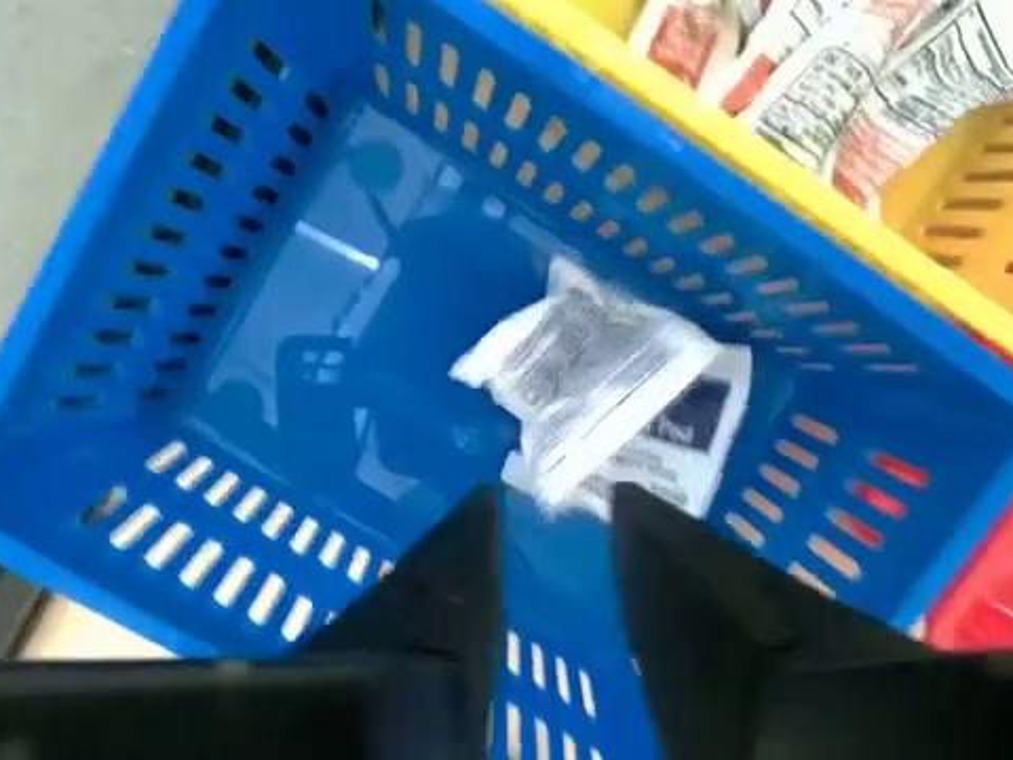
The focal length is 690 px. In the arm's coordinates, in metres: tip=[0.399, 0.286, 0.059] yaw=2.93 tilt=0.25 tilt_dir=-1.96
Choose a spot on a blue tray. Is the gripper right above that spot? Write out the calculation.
Blue tray: pixel (207, 362)
Going straight down, the gripper lands at: (524, 452)
Error right in the picture: about -0.071 m
Error up in the picture: about 0.021 m
Picture right, in the arm's axes = (cos(yaw), sin(yaw)) = (cos(2.93), sin(2.93)) = (-0.978, 0.210)
Picture up, in the arm's axes = (-sin(yaw), cos(yaw)) = (-0.210, -0.978)
Move = error right * picture right + error up * picture up = -0.071 * (-0.978, 0.210) + 0.021 * (-0.210, -0.978) = (0.065, -0.035) m
Target = tip + move = (0.399, 0.286) + (0.065, -0.035) = (0.464, 0.251) m
Distance to move = sqrt(0.065^2 + (-0.035)^2) = 0.074 m
Lined up (within 0.02 m)? 0.074 >= 0.02, so no
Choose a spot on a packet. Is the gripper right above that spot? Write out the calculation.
Packet: pixel (608, 391)
Going straight down, the gripper lands at: (524, 452)
Error right in the picture: about 0.017 m
Error up in the picture: about 0.014 m
Picture right, in the arm's axes = (cos(yaw), sin(yaw)) = (cos(2.93), sin(2.93)) = (-0.978, 0.210)
Picture up, in the arm's axes = (-sin(yaw), cos(yaw)) = (-0.210, -0.978)
Move = error right * picture right + error up * picture up = 0.017 * (-0.978, 0.210) + 0.014 * (-0.210, -0.978) = (-0.020, -0.010) m
Target = tip + move = (0.399, 0.286) + (-0.020, -0.010) = (0.379, 0.276) m
Distance to move = sqrt((-0.020)^2 + (-0.010)^2) = 0.022 m
Lined up (within 0.02 m)? 0.022 >= 0.02, so no
